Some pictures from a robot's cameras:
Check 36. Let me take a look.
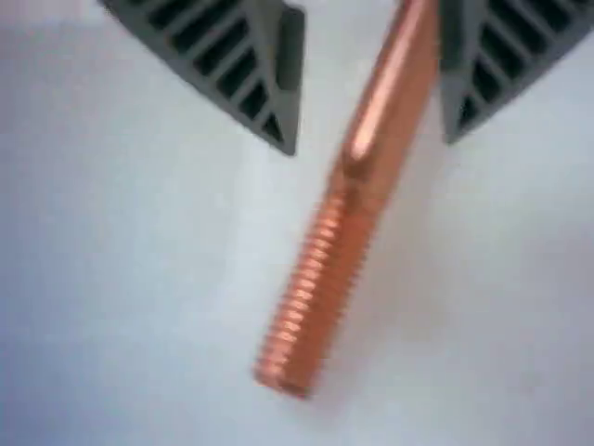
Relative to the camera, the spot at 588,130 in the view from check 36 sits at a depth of 136 millimeters.
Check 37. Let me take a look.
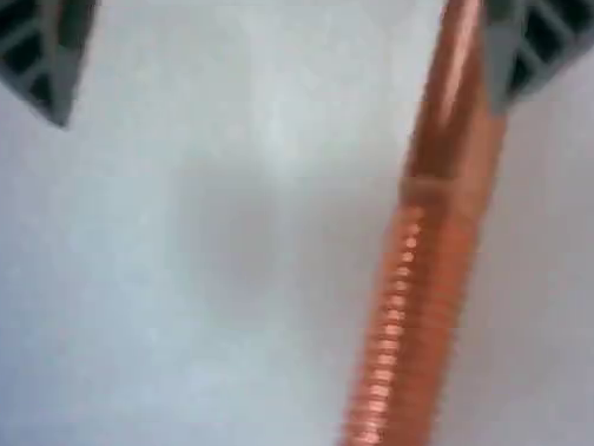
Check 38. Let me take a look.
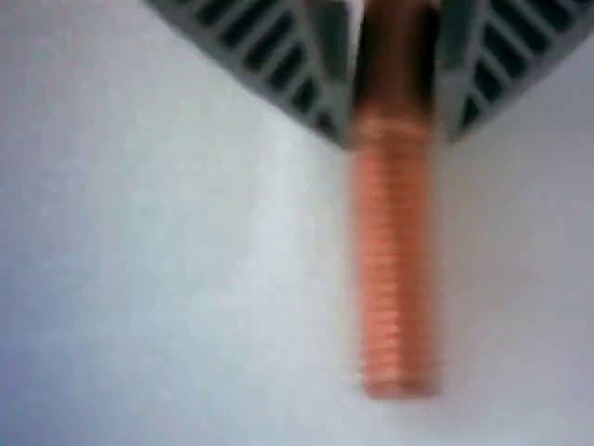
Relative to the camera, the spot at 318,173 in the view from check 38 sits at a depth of 122 millimeters.
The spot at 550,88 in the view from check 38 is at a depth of 112 millimeters.
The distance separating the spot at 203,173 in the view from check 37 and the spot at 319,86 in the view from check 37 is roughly 37 millimeters.
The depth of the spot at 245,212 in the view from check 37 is 144 millimeters.
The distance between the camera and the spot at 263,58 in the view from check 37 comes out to 126 millimeters.
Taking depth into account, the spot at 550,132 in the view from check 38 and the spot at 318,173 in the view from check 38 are 65 millimeters apart.
